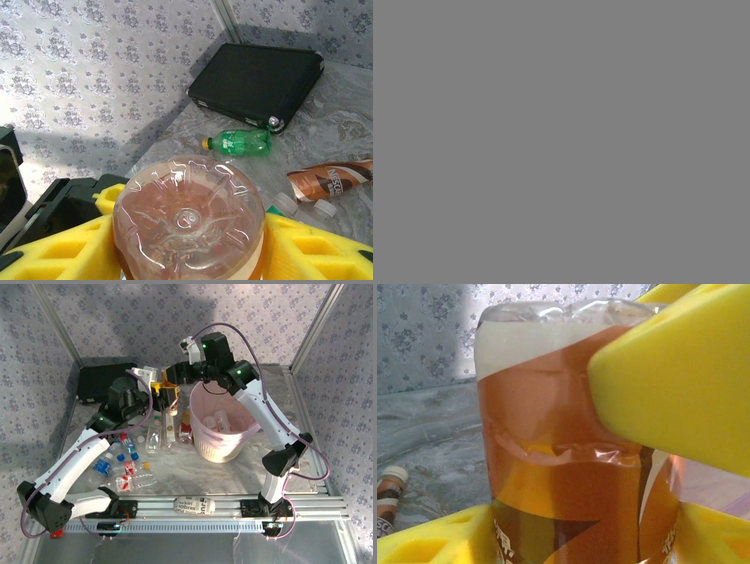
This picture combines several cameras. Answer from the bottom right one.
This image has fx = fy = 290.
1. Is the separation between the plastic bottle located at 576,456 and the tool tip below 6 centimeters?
yes
